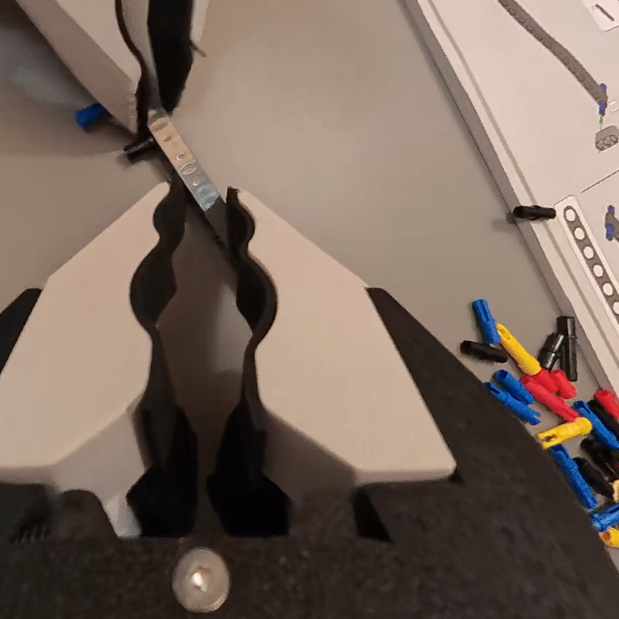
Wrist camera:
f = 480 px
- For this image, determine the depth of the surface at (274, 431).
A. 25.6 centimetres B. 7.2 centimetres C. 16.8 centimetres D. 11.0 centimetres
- B. 7.2 centimetres
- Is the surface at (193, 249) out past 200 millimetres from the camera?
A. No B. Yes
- A. No
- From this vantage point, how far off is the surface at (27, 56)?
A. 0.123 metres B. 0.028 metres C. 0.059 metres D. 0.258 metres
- A. 0.123 metres
